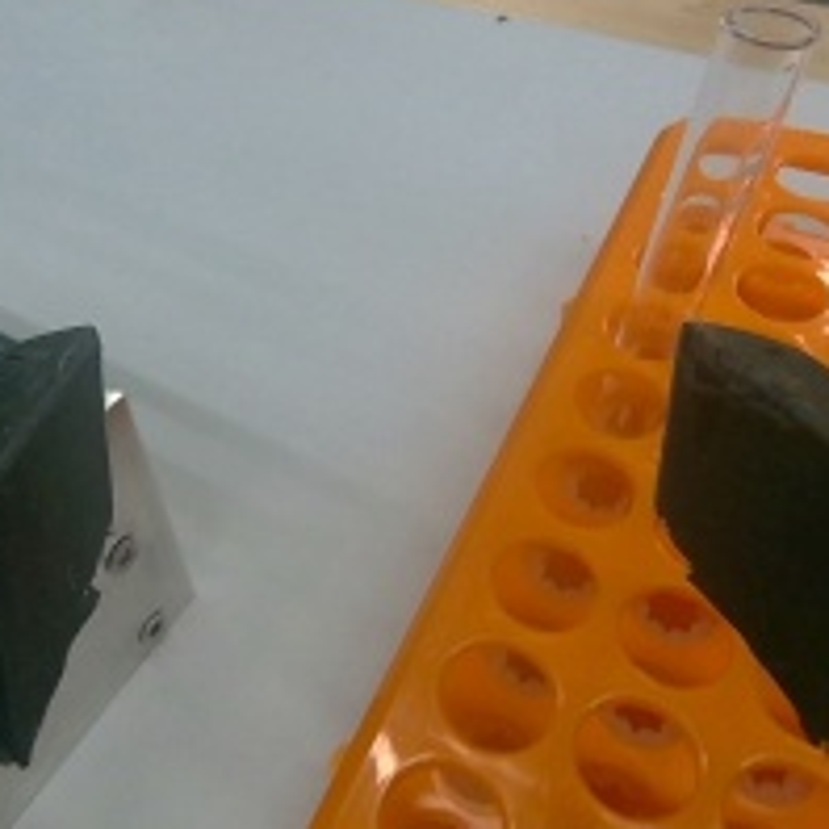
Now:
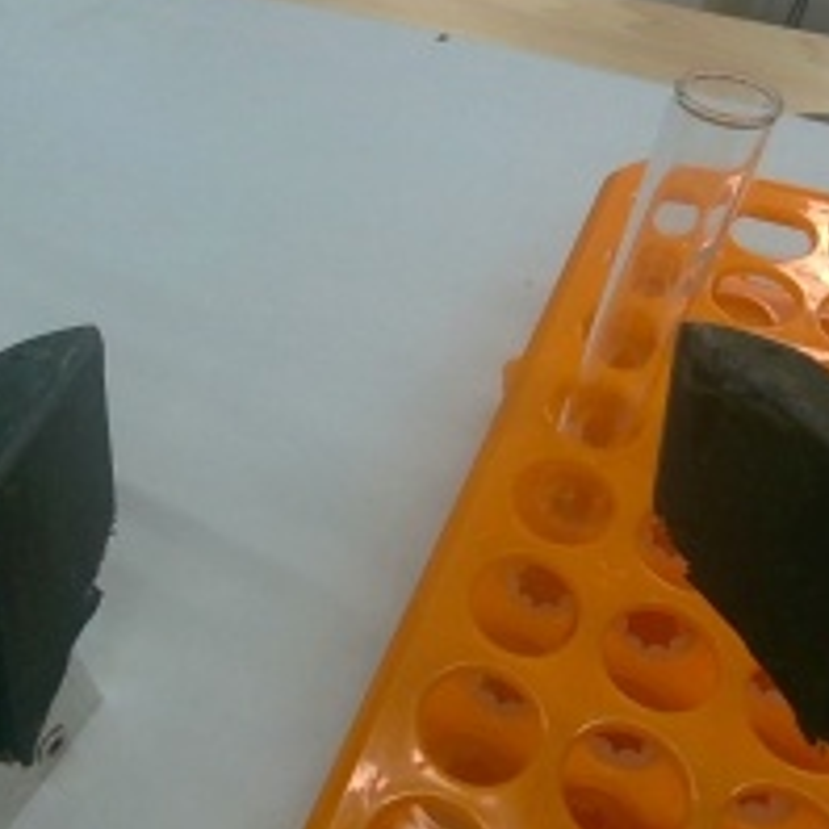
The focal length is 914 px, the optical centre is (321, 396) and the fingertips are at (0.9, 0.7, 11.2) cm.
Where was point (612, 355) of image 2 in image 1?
[662, 284]
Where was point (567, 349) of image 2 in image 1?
[618, 284]
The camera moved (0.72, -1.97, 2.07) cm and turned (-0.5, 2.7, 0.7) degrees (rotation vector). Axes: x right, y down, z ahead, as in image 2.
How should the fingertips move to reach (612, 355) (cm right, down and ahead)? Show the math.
Same point in image 1: (662, 284)
Lens distortion: small
With the camera's turn undone = (662, 284) rotated by (0.5, -2.7, -0.7) degrees = (613, 274)
Parallax in y = 274 - 355 = -81 px
Pixels from centre = 274 - 396 = -122 px
Depth = (focal length × move down - pixels from centre × move ahead) / parallax = (914 × (-1.97) - (-122) × 2.07) / (-81) = (-1800.58 - (-252.54)) / (-81) = -1548.04 / (-81) = 19.1 cm
Right of the camera = (x - centre x) × depth / focal length = (612 - 321) × 19.1 / 914 = 6.1 cm
Down from the camera = (y - centre y) × depth / focal length = (355 - 396) × 19.1 / 914 = -0.9 cm
Offset = (right, down, depth) - fingertips = (6.1, -0.9, 19.1) - (0.9, 0.7, 11.2) = (5.2, -1.6, 7.9) cm
Between the fingers? no
